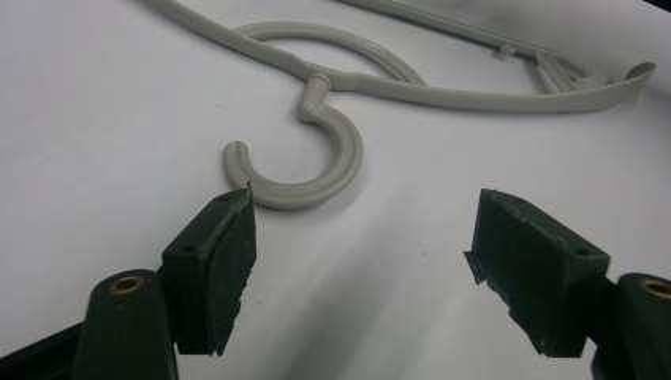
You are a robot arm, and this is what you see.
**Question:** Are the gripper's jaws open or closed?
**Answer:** Open

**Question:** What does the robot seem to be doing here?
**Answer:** It seems to be reaching to pick up a grey clothes hanger.

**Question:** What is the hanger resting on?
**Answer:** A plain white surface

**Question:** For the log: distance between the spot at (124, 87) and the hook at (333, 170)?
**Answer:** 4.7 inches

